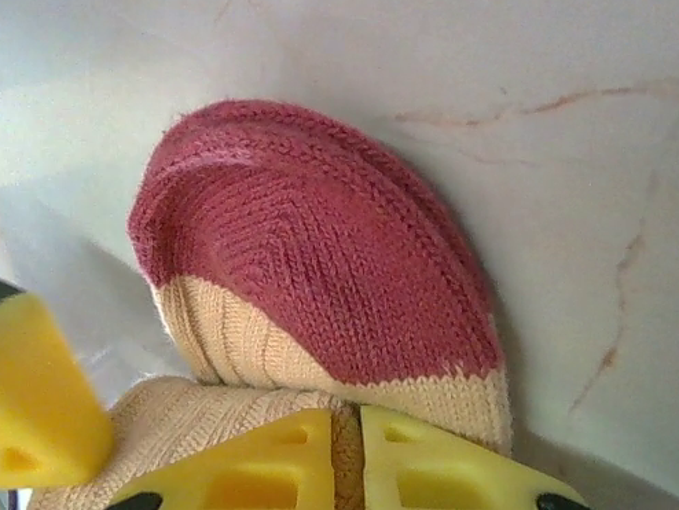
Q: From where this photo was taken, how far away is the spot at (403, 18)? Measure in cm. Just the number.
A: 7.1
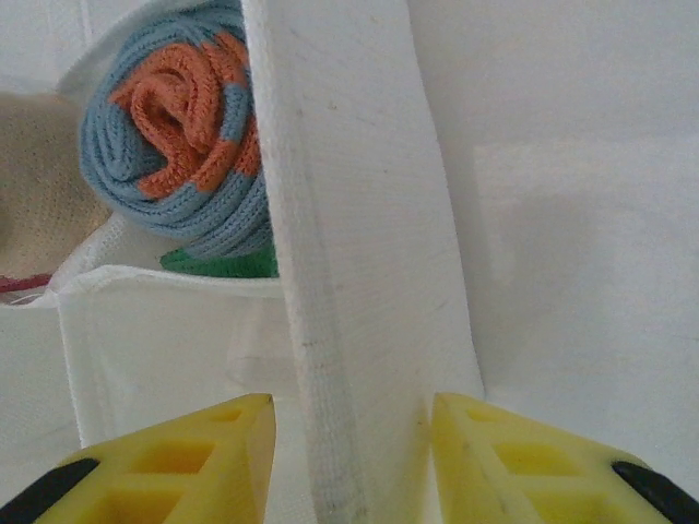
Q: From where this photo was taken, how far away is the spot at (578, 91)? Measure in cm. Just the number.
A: 13.2
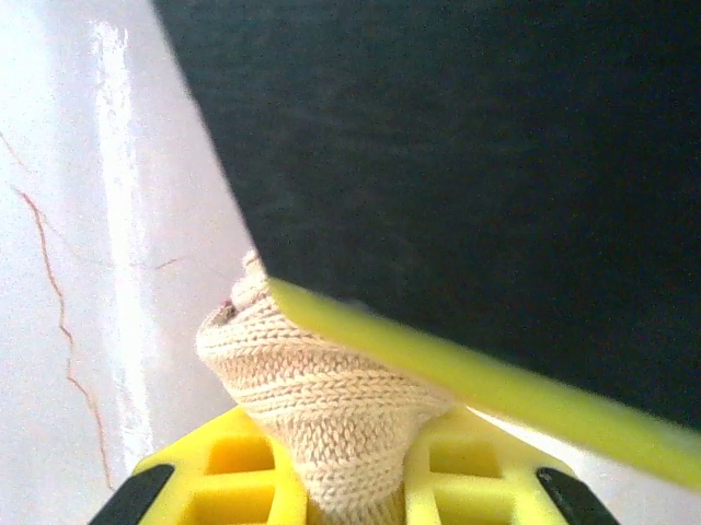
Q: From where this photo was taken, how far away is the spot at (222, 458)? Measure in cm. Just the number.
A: 6.4
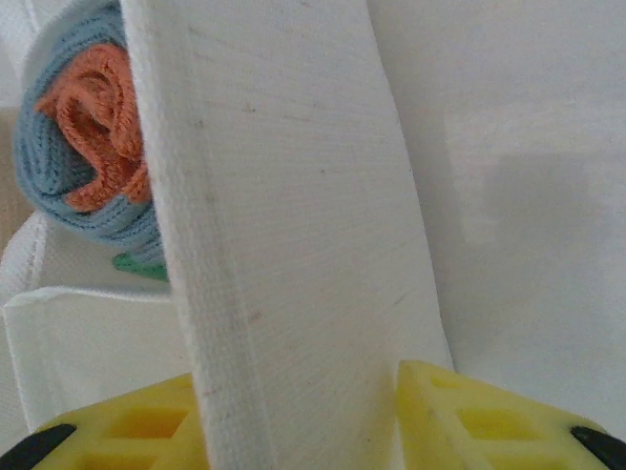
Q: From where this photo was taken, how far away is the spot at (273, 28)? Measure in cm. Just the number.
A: 7.0
